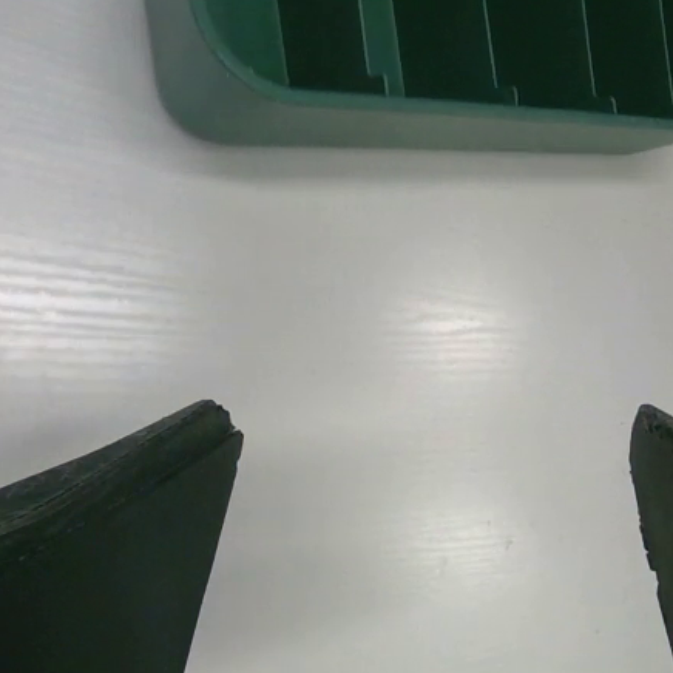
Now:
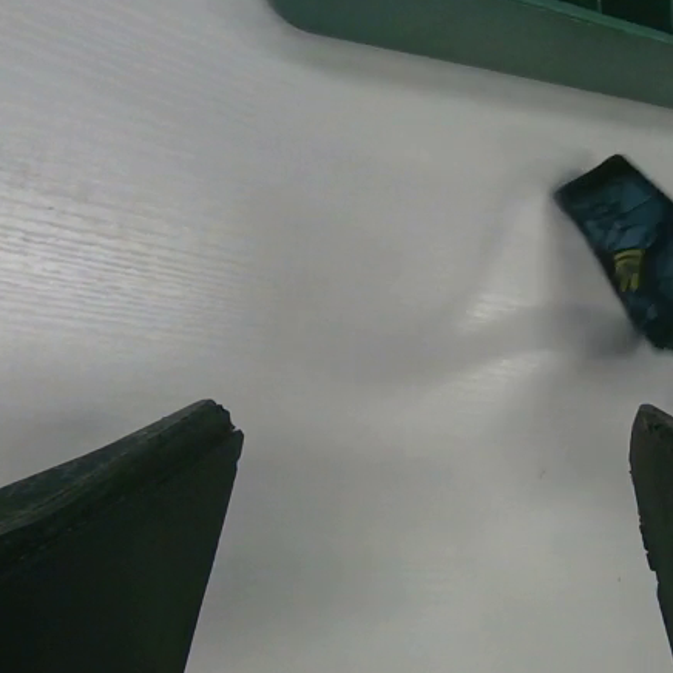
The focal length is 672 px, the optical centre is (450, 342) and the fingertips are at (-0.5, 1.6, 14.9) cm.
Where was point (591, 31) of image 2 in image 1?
[510, 119]
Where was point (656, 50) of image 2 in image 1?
[579, 124]
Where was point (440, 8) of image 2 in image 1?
[353, 119]
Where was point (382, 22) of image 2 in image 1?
[296, 131]
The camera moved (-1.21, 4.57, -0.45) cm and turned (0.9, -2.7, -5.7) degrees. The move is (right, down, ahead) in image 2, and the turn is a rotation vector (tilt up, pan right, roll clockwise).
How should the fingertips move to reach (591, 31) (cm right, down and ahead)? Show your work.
Same point in image 1: (510, 119)
Lens distortion: small
Corrected for the turn = (510, 119) rotated by (-0.9, 2.7, 5.7) degrees = (563, 138)
Disparity in y = 138 - 31 = 107 px
Pixels from centre = 138 - 342 = -204 px
Depth = (focal length * move down - pixels from centre * move ahead) / disparity = (672 * 4.57 - (-204) * (-0.45)) / 107 = (3071.04 - 91.8) / 107 = 2979.24 / 107 = 27.8 cm
Right of the camera = (x - centre x) * depth / focal length = (591 - 450) * 27.8 / 672 = 5.8 cm
Down from the camera = (y - centre y) * depth / focal length = (31 - 342) * 27.8 / 672 = -12.9 cm
From the fingertips = (right, down, depth) - fingertips = (5.8, -12.9, 27.8) - (-0.5, 1.6, 14.9) = (6.3, -14.5, 12.9) cm
Between the fingers? no
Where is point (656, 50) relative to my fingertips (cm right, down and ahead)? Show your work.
Same point in image 1: (579, 124)
Lens distortion: small
Corrected for the turn = (579, 124) rotated by (-0.9, 2.7, 5.7) degrees = (632, 149)
Disparity in y = 149 - 50 = 99 px
Pixels from centre = 149 - 342 = -193 px
Depth = (focal length * move down - pixels from centre * move ahead) / disparity = (672 * 4.57 - (-193) * (-0.45)) / 99 = (3071.04 - 86.85) / 99 = 2984.19 / 99 = 30.1 cm
Right of the camera = (x - centre x) * depth / focal length = (656 - 450) * 30.1 / 672 = 9.2 cm
Down from the camera = (y - centre y) * depth / focal length = (50 - 342) * 30.1 / 672 = -13.1 cm
From the fingertips = (right, down, depth) - fingertips = (9.2, -13.1, 30.1) - (-0.5, 1.6, 14.9) = (9.7, -14.7, 15.2) cm
Between the fingers? no
